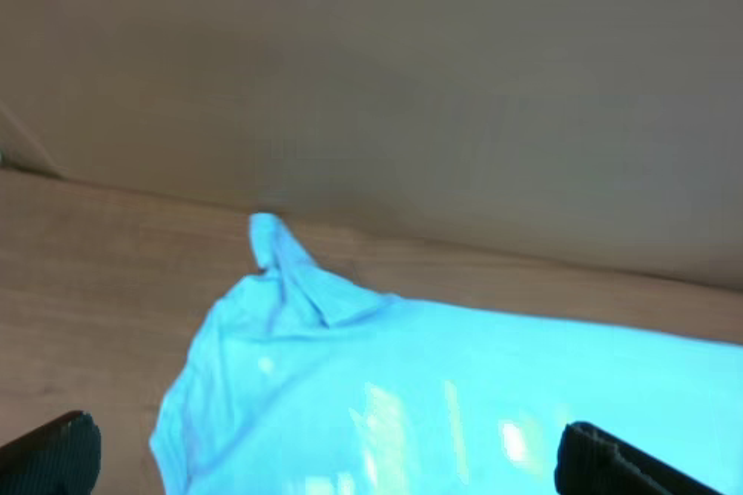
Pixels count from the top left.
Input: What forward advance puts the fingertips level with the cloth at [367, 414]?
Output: 32 cm from the fingertips.
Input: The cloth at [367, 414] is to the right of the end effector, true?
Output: Yes
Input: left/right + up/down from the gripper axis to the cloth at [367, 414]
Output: Move 4 cm to the right and 29 cm down.
